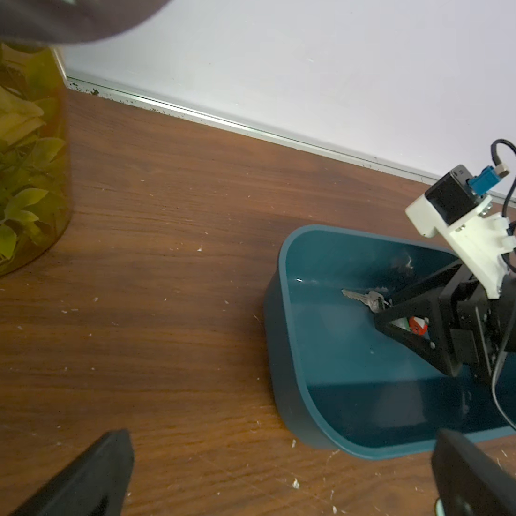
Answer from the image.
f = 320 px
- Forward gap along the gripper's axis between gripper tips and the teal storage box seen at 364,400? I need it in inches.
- 5.3 inches
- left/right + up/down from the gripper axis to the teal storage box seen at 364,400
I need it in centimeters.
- 7.9 centimeters right / 14.4 centimeters down
